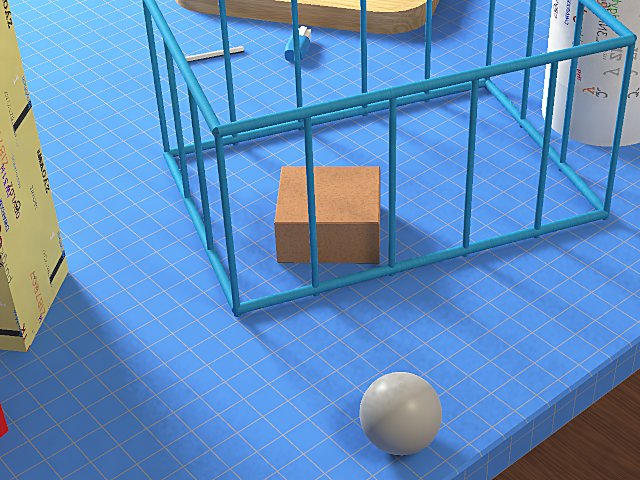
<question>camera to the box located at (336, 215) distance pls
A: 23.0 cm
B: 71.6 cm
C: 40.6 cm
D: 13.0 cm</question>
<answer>B</answer>
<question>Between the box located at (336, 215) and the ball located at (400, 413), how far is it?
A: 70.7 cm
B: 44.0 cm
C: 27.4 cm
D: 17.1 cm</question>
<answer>D</answer>
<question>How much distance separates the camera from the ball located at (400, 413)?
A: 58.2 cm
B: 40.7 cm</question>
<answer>A</answer>
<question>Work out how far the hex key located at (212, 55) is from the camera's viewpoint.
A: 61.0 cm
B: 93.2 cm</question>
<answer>B</answer>
